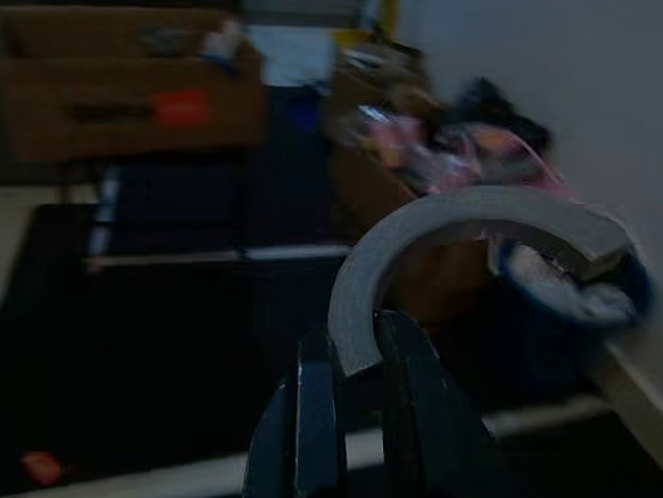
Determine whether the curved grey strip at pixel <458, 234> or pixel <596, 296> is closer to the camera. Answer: the curved grey strip at pixel <458, 234>
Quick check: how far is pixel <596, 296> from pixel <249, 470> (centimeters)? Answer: around 98.8 cm
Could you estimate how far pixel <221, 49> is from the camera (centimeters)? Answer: around 108.8 cm
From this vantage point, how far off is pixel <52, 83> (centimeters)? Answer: around 86.0 cm
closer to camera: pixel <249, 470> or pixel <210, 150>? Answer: pixel <249, 470>
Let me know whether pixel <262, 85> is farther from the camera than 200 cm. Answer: nope
